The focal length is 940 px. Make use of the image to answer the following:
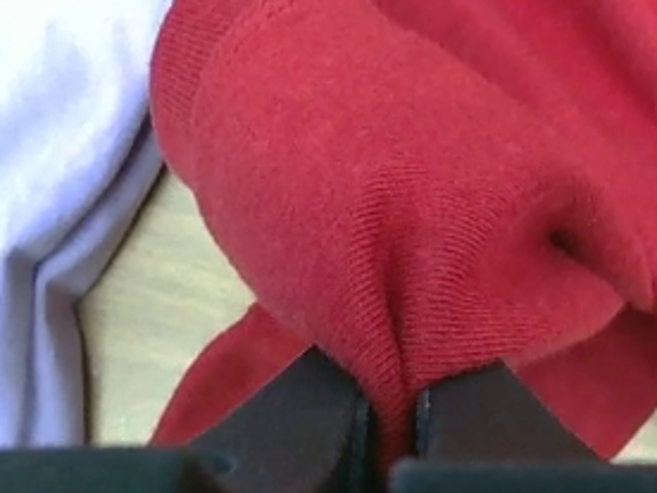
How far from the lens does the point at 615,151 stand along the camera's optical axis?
0.794ft

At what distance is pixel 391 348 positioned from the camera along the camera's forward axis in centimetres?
11.0

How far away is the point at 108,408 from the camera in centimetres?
27.9

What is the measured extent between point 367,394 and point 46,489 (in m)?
0.062

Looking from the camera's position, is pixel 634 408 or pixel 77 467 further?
pixel 634 408

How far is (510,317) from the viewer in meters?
0.115

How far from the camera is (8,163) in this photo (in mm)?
249

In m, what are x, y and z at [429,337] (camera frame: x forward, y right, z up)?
(0.111, 0.012, -0.011)

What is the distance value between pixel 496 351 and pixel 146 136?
16.4 centimetres

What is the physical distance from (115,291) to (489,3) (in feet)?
0.435

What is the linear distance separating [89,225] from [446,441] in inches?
7.49

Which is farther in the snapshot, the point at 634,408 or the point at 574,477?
the point at 634,408

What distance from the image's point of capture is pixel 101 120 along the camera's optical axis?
0.249 meters

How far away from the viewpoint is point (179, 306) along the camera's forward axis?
0.902ft

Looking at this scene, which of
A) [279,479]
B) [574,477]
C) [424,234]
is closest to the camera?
[574,477]

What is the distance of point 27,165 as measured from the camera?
0.816 ft

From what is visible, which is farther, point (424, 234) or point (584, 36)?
point (584, 36)

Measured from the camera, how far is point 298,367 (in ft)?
0.342

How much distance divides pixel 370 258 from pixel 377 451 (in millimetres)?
35

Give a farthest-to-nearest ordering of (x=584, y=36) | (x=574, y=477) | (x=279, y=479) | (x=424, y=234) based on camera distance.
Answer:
1. (x=584, y=36)
2. (x=424, y=234)
3. (x=279, y=479)
4. (x=574, y=477)

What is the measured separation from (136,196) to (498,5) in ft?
0.364

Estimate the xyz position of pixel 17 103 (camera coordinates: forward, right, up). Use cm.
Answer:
(25.0, -8.0, 3.7)

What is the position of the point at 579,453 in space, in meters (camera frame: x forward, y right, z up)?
(0.079, 0.021, -0.018)
